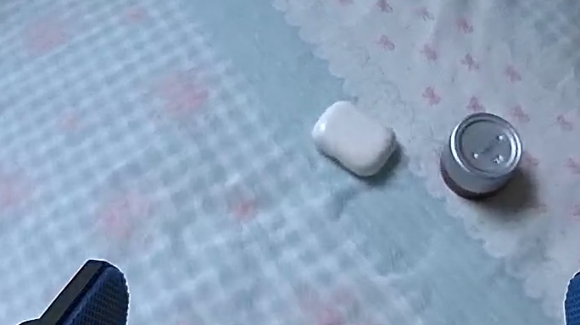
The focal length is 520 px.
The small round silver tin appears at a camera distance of 36 cm.
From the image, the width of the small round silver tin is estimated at 5 cm.
